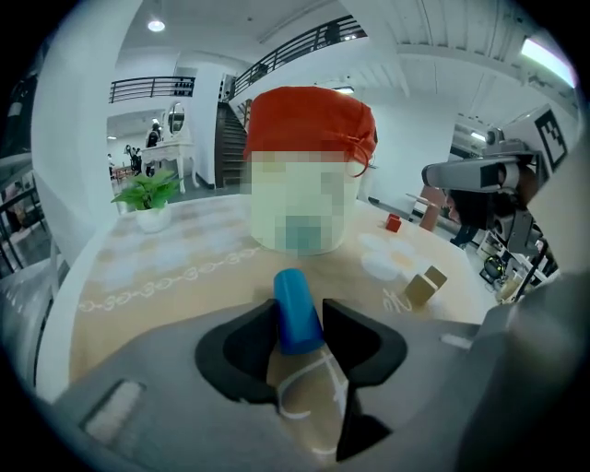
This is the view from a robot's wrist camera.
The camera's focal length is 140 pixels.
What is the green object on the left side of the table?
It is a leafy plant in a white pot.
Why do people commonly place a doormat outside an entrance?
People commonly place a doormat there so that dirt and moisture can be wiped from shoes before entering.
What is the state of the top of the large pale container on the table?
Covered with red fabric
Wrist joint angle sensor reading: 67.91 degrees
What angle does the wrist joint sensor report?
The wrist joint sensor reports an angle of 67.91 degrees.
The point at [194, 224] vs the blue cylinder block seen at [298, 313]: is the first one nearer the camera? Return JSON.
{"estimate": false}
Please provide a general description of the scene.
A gripper is positioned over a table with a patterned covering, on which there are a large container, a potted plant and several small blocks. The surrounding room is bright, with white walls, a staircase and an upper level with dark railings.
